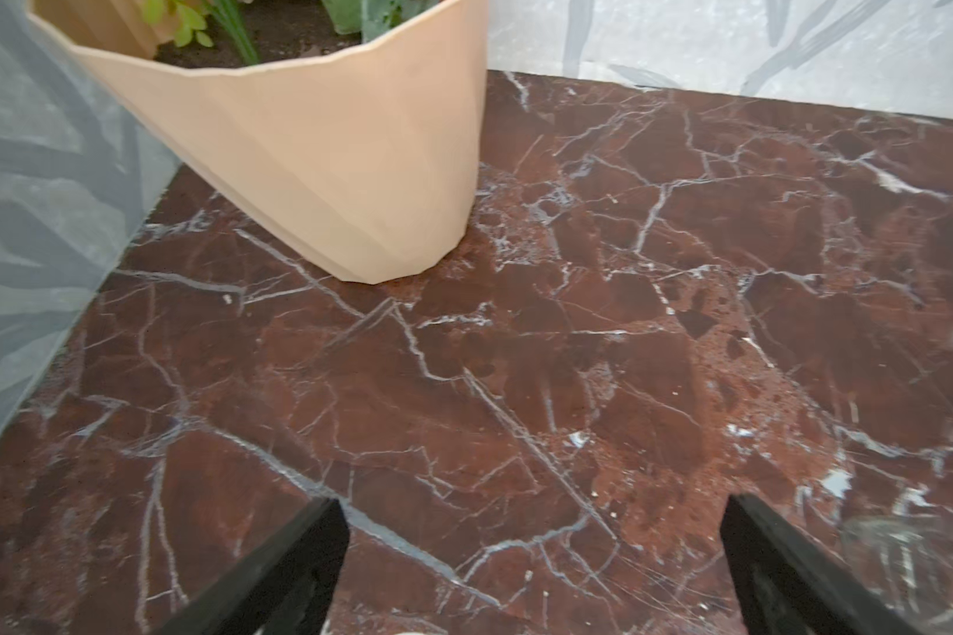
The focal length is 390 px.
The hand-frame displacement from the fingertips to the peach flower pot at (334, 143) is 8.7 centimetres left, 6.6 centimetres up and 12.0 centimetres forward.
